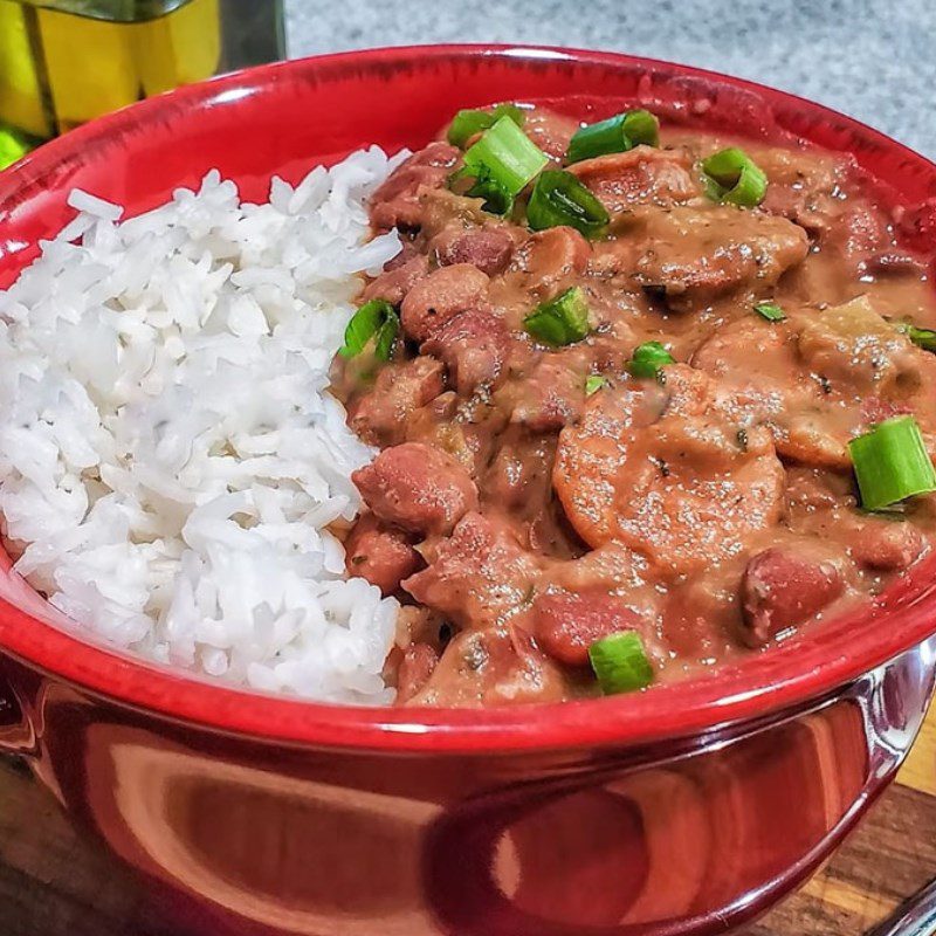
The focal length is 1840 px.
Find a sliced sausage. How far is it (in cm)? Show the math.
Position in the image: (667, 472)
Endpoints: (559, 451), (782, 497)
Size in the image = √((782 - 559)² + (497 - 451)²) = 228 px
Actual size ≈ 3.2 cm
Depth = focal length · actual size / size in the image = 1840 · 3.2 / 228 = 25.8 cm
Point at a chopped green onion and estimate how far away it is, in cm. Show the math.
Position in the image: (614, 136)
Endpoints: (565, 153), (659, 122)
Size in the image = √((659 - 565)² + (153 - 122)²) = 99 px
Actual size ≈ 1.7 cm
Depth = focal length · actual size / size in the image = 1840 · 1.7 / 99 = 31.6 cm
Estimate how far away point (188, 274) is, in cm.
30.8
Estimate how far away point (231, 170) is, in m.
0.343
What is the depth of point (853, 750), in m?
0.249
